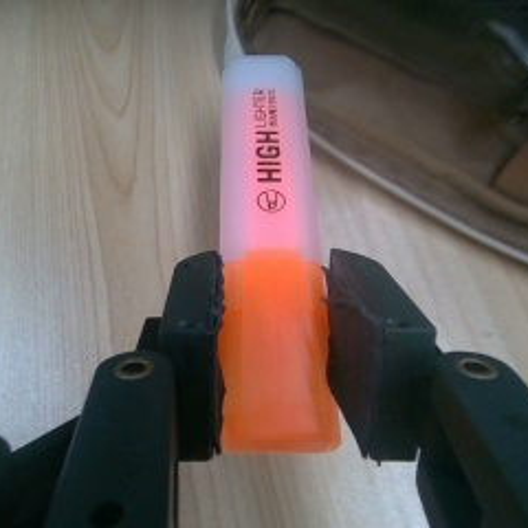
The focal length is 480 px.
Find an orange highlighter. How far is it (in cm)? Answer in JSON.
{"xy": [280, 408], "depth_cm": 7.6}
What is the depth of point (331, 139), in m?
0.17
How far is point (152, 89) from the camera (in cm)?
20.2
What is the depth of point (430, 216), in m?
0.17
